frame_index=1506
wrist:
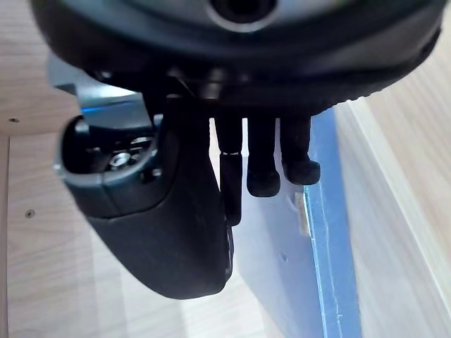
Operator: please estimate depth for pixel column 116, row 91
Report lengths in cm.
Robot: 4.7 cm
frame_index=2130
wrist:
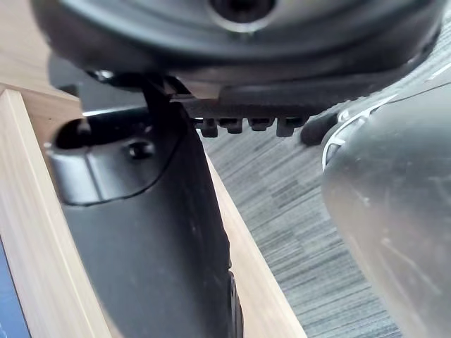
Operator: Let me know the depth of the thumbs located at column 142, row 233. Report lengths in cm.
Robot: 4.9 cm
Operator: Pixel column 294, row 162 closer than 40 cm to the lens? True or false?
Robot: false
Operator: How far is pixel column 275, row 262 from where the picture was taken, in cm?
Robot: 66.4 cm
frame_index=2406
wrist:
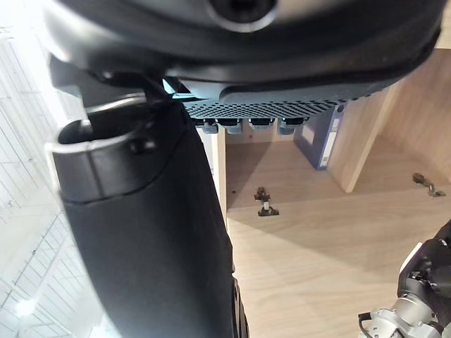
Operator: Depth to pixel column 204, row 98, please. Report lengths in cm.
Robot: 6.4 cm
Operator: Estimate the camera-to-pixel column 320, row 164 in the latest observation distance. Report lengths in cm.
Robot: 68.5 cm
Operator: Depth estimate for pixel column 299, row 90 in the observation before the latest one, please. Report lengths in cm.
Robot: 5.7 cm
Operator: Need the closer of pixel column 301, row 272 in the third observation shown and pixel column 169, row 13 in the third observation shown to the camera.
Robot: pixel column 169, row 13 in the third observation shown
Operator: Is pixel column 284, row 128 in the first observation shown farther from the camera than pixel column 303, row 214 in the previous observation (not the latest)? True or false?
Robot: false
